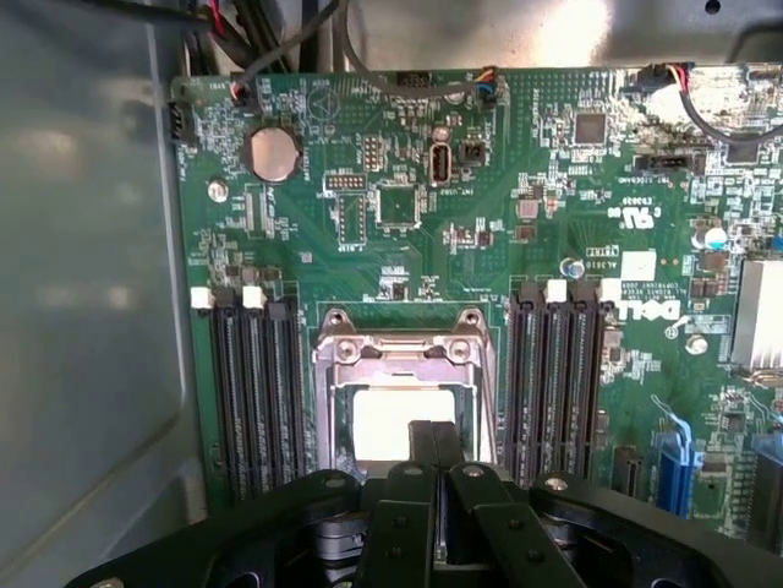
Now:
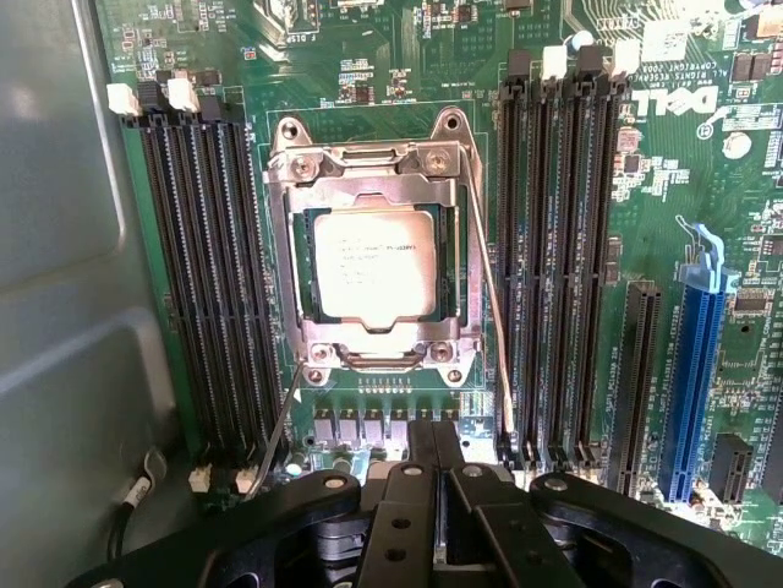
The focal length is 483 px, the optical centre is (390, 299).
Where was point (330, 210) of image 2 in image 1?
[368, 386]
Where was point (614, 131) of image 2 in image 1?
[602, 333]
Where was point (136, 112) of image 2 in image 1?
[211, 306]
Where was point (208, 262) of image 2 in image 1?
[256, 422]
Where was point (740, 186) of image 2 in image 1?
[701, 375]
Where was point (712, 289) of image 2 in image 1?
[683, 462]
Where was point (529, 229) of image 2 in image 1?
[532, 403]
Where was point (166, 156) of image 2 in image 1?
[228, 333]
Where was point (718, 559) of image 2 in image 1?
on the gripper
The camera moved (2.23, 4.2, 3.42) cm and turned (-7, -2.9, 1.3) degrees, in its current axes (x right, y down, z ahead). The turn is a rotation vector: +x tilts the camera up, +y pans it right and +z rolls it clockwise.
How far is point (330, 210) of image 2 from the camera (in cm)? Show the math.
Same point in image 1: (368, 386)
Lens distortion: small
Corrected for the turn = (368, 386) rotated by (7, 2.9, -1.3) degrees = (394, 326)
Parallax in y = 326 - 210 = 116 px
Pixels from centre = 326 - 299 = 27 px
Depth = (focal length · move down - pixels from centre · move ahead) / parallax = (483 · 4.2 - 27 · 3.42) / 116 = (2028.6 - 92.34) / 116 = 1936.26 / 116 = 16.7 cm
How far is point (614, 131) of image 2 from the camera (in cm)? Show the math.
Same point in image 1: (602, 333)
Lens distortion: small
Corrected for the turn = (602, 333) rotated by (7, 2.9, -1.3) degrees = (632, 269)
Parallax in y = 269 - 131 = 138 px
Pixels from centre = 269 - 299 = -30 px
Depth = (focal length · move down - pixels from centre · move ahead) / parallax = (483 · 4.2 - (-30) · 3.42) / 138 = (2028.6 - (-102.6)) / 138 = 2131.2 / 138 = 15.4 cm
